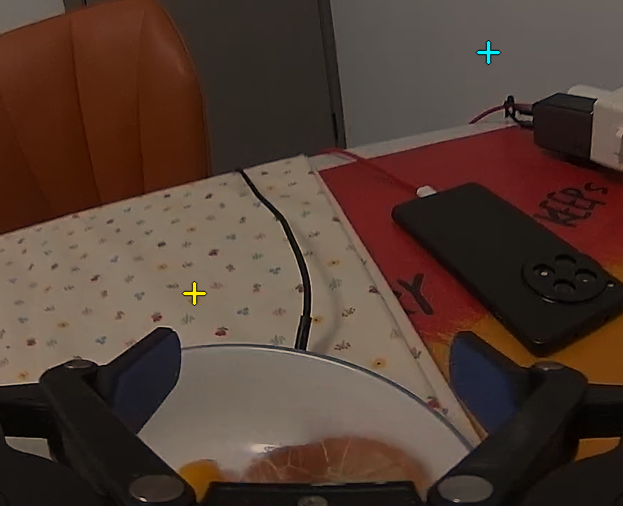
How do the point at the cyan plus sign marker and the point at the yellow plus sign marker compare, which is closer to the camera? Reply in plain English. The point at the yellow plus sign marker, I think.
